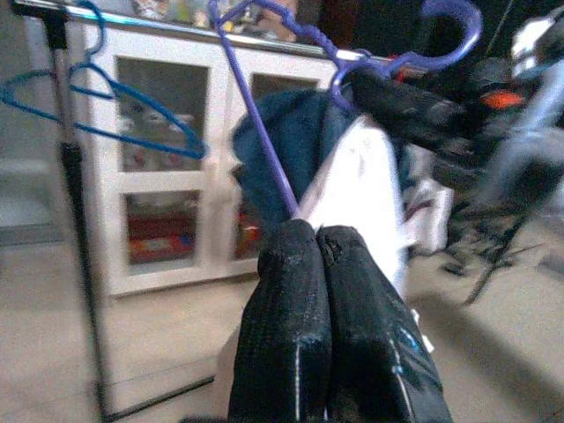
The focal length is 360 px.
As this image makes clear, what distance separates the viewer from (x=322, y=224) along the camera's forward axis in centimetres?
10.5

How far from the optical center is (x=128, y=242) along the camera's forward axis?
113.9cm

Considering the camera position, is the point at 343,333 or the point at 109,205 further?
the point at 109,205

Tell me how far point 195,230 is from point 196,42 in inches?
22.92

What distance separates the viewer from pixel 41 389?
2.882 feet

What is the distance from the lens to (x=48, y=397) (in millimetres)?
868

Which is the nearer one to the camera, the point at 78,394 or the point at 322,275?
the point at 322,275

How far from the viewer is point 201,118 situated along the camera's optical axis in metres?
1.027

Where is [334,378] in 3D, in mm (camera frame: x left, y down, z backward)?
(-8, 28, -60)

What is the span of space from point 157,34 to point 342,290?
943 millimetres

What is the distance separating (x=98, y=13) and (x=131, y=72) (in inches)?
18.30

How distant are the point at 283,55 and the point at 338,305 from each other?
3.374ft

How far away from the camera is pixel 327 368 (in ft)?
0.191

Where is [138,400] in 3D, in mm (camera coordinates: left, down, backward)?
(367, 476, -883)

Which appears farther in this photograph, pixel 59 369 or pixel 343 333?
pixel 59 369

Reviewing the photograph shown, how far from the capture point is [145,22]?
81.6 centimetres

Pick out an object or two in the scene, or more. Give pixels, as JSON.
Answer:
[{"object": "purple hanger", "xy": [270, 150]}]

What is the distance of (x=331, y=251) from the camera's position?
0.256 feet
